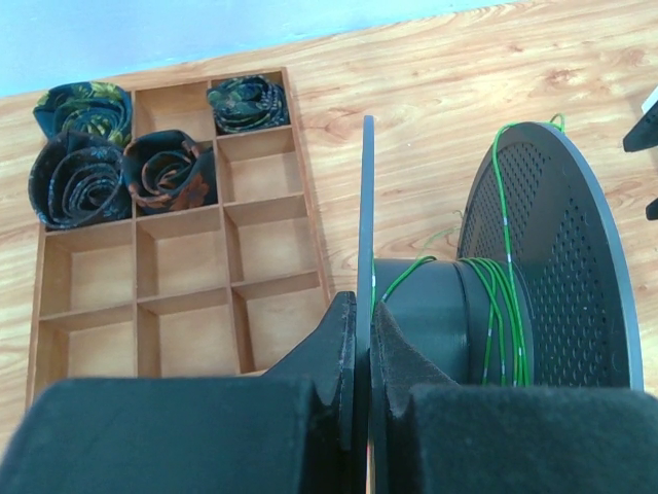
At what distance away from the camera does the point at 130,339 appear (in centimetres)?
44.2

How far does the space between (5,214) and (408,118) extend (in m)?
0.468

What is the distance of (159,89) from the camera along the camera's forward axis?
20.44 inches

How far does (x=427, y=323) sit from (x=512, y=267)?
0.144 ft

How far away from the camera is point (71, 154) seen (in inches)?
18.12

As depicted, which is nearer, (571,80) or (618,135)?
(618,135)

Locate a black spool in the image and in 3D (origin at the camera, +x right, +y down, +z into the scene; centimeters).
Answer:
[554,257], at (7.4, 0.4, 14.0)

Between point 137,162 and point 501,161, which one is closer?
point 501,161

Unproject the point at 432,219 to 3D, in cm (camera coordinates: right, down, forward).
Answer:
(11.5, -3.0, 48.4)

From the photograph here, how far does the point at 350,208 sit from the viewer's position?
495mm

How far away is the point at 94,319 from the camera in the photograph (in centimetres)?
43.0

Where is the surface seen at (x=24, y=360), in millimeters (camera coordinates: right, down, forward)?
(-290, 108, 443)

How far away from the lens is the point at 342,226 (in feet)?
1.595

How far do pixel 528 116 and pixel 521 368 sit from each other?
47.3 cm

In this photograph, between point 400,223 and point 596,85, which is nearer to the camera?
point 400,223

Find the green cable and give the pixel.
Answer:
(512, 317)

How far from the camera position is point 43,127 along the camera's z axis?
477mm

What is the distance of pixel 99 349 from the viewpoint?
17.34 inches

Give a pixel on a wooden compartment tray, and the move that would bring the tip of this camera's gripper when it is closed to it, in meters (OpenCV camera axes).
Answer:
[226,221], offset (-0.113, -0.045, 0.303)
